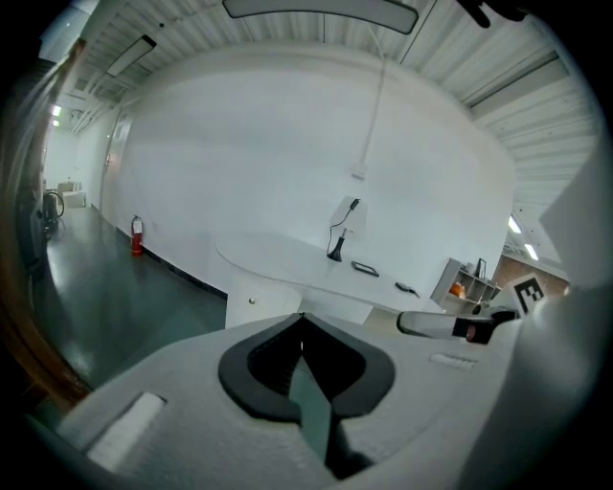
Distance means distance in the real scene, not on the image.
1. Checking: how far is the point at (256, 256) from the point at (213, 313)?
90.5 cm.
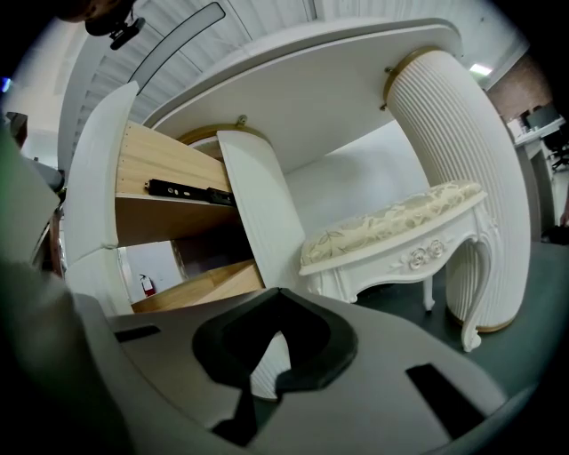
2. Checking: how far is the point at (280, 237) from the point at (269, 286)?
10.0 cm.
